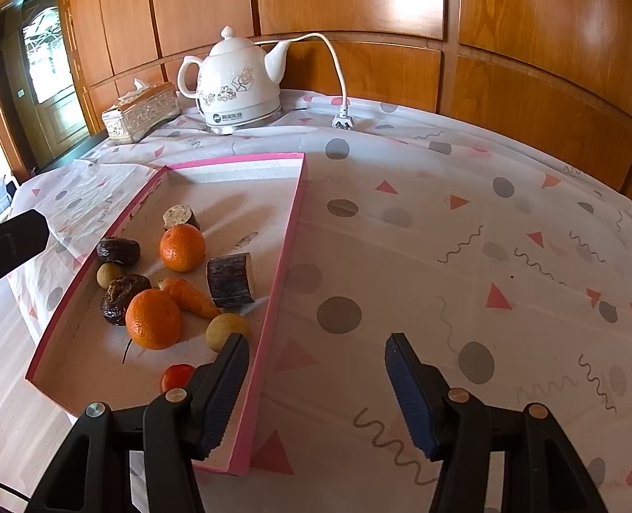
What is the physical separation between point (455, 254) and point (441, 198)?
0.288 feet

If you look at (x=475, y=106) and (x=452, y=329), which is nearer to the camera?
(x=452, y=329)

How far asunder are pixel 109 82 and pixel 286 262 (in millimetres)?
1228

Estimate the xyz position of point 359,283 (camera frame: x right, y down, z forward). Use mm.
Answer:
(32, 20, 216)

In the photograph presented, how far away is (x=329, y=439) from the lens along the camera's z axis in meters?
0.137

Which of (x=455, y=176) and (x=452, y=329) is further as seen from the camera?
(x=455, y=176)

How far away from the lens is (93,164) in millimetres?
477

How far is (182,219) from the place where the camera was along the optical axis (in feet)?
0.797

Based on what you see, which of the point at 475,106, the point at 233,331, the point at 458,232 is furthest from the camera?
the point at 475,106

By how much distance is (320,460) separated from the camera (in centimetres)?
12.9

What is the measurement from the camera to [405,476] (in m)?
0.118

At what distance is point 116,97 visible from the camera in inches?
32.72

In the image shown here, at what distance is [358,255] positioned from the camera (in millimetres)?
237

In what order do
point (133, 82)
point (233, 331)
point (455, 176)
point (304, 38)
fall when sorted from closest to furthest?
point (233, 331), point (455, 176), point (304, 38), point (133, 82)

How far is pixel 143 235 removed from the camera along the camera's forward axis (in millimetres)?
267

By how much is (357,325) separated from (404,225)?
11.9 cm

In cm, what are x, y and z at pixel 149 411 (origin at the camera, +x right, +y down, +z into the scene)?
(-4.6, 4.3, 6.2)

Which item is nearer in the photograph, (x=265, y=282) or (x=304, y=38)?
(x=265, y=282)

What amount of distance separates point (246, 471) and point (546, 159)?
54.2 centimetres

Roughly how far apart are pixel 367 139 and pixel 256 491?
14.73 inches

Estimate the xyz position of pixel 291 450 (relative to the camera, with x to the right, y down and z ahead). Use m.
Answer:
(-0.013, 0.107, 0.133)

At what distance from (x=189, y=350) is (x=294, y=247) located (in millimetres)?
120

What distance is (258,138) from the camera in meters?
0.373
